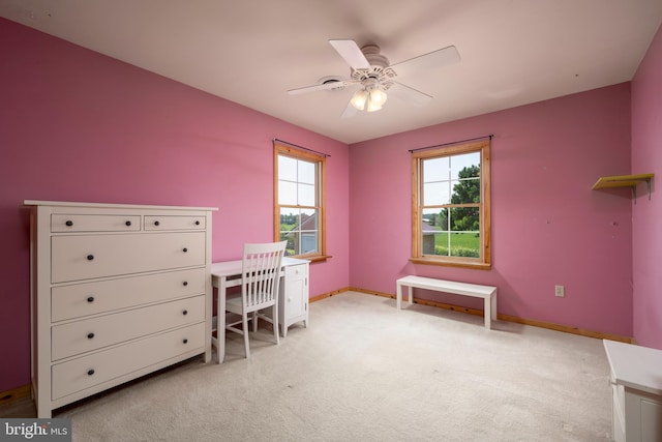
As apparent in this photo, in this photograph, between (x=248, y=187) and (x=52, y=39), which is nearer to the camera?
(x=52, y=39)

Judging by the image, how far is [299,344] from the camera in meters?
2.71

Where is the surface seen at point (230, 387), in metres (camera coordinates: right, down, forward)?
(-0.74, 1.22, 2.00)

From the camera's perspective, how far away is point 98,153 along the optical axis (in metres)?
2.21

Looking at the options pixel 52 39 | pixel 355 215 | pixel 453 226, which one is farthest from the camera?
pixel 355 215

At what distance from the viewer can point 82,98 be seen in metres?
2.14

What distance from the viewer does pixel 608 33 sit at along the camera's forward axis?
77.9 inches

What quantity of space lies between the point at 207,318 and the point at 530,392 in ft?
8.35

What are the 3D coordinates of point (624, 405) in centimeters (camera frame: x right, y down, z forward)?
(129, 81, 120)

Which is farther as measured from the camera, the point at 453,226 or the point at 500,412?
the point at 453,226

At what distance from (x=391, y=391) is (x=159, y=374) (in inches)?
71.3

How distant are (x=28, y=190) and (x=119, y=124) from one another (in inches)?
31.3

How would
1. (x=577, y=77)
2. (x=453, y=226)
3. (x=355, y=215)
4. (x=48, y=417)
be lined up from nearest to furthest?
(x=48, y=417) → (x=577, y=77) → (x=453, y=226) → (x=355, y=215)

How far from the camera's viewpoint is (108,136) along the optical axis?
7.39 ft

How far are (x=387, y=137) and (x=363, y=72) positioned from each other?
2395 mm

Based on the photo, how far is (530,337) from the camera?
9.31 ft

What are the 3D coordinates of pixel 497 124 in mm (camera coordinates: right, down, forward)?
(2075, -1202, 3400)

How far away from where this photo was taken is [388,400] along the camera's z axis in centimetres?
185

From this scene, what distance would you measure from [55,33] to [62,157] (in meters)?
0.90

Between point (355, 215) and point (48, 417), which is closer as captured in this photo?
point (48, 417)

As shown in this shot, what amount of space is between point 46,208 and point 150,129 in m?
1.17

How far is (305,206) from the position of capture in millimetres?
4125

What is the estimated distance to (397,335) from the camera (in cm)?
289
